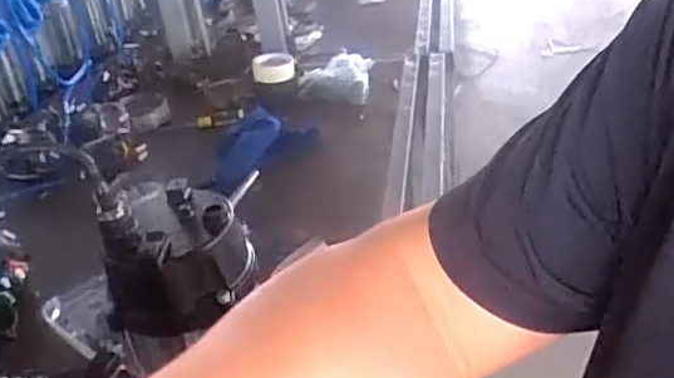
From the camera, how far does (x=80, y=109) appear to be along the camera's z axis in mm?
1497

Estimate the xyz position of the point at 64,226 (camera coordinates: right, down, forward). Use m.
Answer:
(-0.488, 0.067, 1.251)

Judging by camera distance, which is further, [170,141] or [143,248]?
[170,141]

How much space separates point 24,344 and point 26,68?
2.967ft

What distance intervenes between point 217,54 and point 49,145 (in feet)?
1.930

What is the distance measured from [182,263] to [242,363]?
0.249 meters

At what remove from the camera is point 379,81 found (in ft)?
5.381

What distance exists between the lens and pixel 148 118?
1.626 meters

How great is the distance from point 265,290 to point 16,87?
1.556m

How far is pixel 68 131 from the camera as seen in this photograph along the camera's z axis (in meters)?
1.475

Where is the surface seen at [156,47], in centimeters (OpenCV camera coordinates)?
(-52.3, -41.0, 201.5)

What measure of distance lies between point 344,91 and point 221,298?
3.636ft

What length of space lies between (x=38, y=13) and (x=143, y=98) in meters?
0.431

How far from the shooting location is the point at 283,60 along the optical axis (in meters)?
1.618

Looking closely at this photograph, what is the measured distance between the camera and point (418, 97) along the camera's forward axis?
5.157ft

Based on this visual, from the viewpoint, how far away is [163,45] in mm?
2050

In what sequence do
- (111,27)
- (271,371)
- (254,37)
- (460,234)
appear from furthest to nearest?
(111,27) → (254,37) → (460,234) → (271,371)

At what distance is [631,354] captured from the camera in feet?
0.892

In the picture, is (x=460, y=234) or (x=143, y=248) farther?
(x=143, y=248)

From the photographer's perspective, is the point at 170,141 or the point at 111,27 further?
the point at 111,27

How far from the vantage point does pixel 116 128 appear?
1530 mm

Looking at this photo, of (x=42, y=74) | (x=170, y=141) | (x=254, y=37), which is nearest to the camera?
(x=170, y=141)

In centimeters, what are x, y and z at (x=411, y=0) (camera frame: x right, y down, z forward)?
(26.4, -67.2, 249.3)
